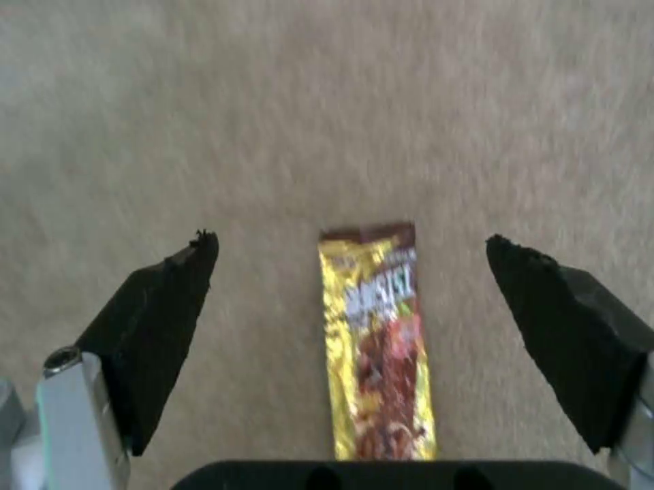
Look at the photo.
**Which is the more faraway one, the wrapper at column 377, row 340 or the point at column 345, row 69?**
point at column 345, row 69

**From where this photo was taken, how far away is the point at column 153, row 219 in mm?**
252

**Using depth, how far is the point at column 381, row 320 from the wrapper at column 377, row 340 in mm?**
11

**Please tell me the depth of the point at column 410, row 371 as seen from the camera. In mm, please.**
234

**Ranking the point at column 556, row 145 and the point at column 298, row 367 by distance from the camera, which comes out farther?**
point at column 556, row 145

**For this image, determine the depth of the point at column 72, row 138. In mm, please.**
262

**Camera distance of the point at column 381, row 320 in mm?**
235

